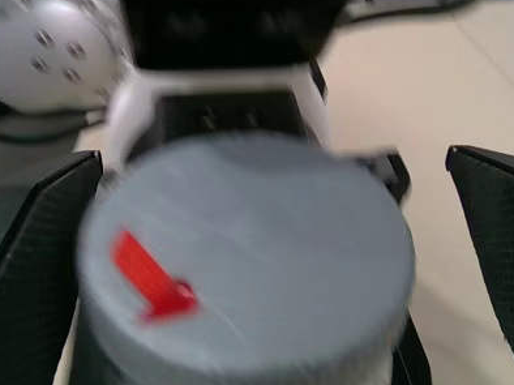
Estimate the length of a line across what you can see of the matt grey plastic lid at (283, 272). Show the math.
Actual size ≈ 4.4 cm
Endpoints: (78, 263), (413, 278)
Size in the image = √((413 - 78)² + (278 - 263)²) = 335 px
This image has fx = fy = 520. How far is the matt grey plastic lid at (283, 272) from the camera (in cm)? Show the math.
Depth = focal length · actual size / size in the image = 520 · 4.4 / 335 = 6.8 cm
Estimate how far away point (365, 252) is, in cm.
6.8
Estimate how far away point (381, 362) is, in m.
0.07
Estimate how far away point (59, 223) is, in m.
0.08
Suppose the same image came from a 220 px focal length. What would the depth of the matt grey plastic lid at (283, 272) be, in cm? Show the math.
Depth = focal length · actual size / size in the image = 220 · 4.4 / 335 = 2.9 cm
